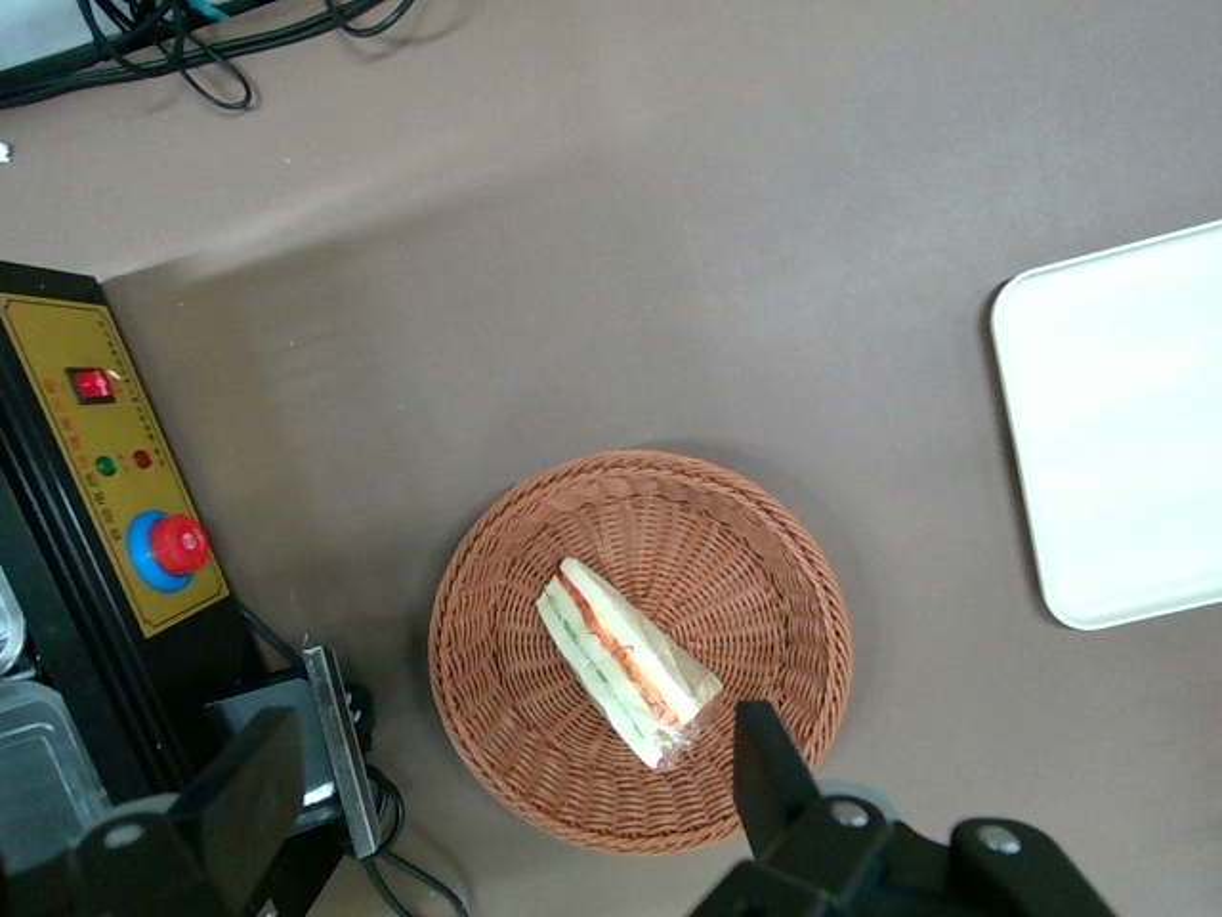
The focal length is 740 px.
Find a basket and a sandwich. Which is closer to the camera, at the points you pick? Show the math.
Basket: pixel (764, 554), depth ≈ 53.8 cm
Sandwich: pixel (627, 660), depth ≈ 47.9 cm
Depths: 47.9 < 53.8
Closer to the camera: sandwich
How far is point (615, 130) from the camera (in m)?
0.52
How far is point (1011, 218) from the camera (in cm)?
51.5
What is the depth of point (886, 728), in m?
0.57
